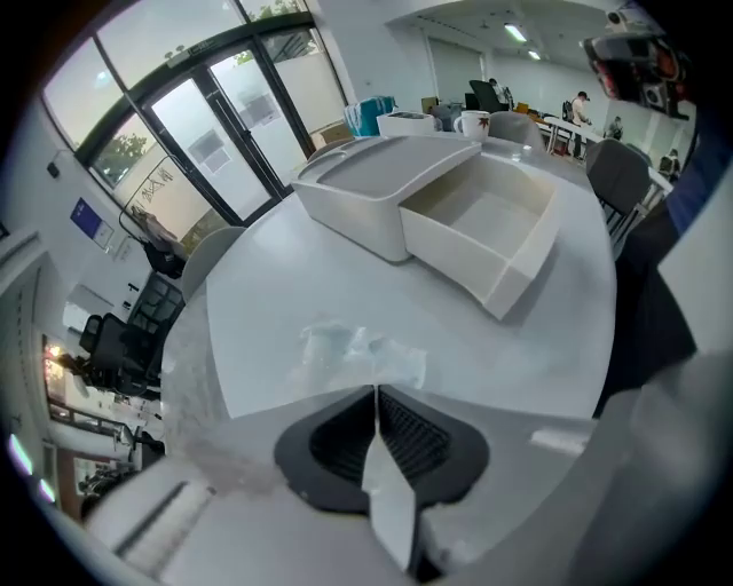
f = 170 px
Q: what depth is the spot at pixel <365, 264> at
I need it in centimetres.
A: The camera is 20.6 centimetres from the spot at pixel <365, 264>.
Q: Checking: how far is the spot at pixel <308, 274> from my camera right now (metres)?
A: About 0.227 metres from the camera.
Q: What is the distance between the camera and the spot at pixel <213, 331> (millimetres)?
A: About 237 millimetres from the camera.
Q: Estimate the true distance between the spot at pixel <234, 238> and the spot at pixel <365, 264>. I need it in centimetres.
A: Estimated: 41.3 centimetres.
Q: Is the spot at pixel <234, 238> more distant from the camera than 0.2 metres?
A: yes
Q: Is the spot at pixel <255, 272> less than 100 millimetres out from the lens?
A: no
